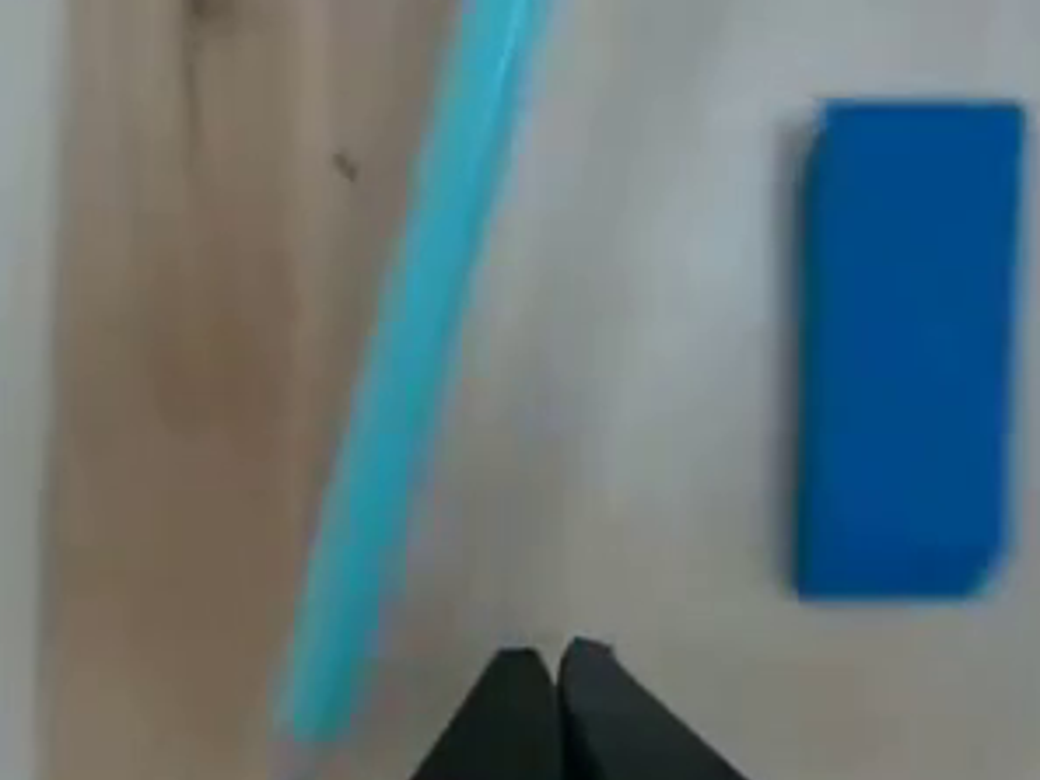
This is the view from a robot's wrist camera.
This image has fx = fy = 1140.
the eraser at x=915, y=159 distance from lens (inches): 4.2
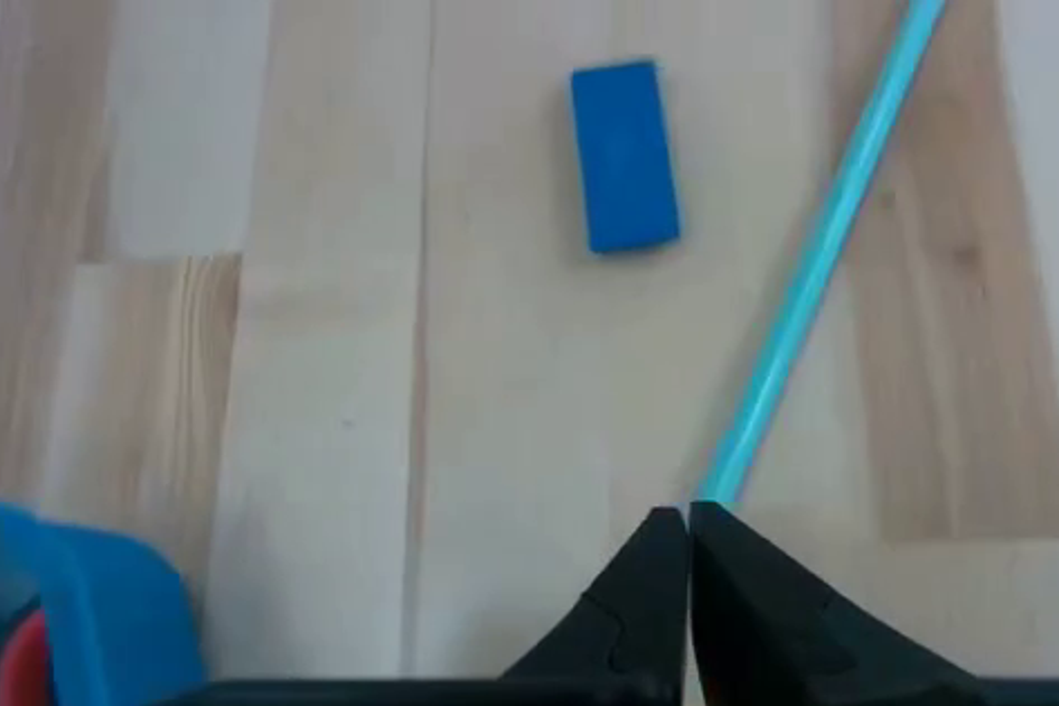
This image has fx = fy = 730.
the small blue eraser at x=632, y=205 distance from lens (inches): 6.2
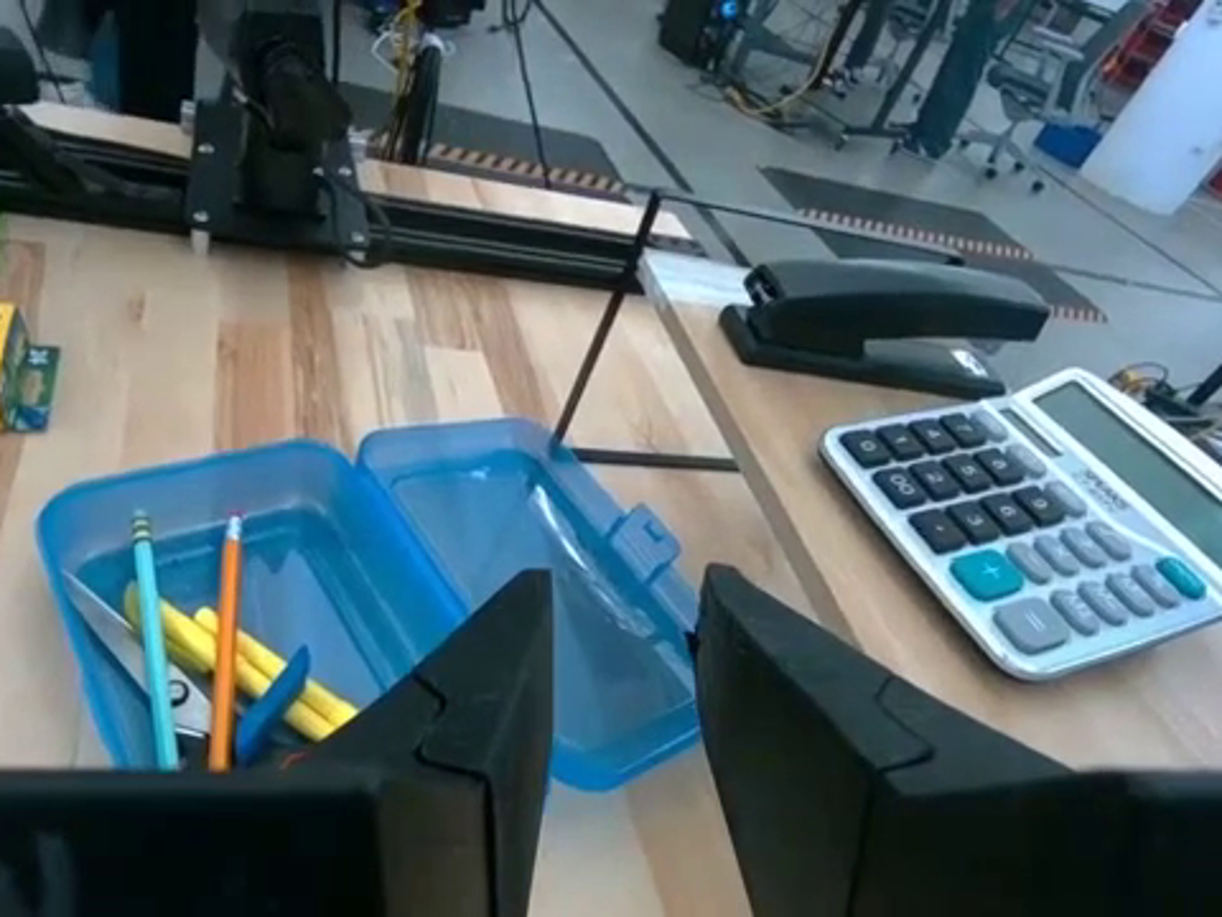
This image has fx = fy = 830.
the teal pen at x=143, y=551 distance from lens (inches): 14.1
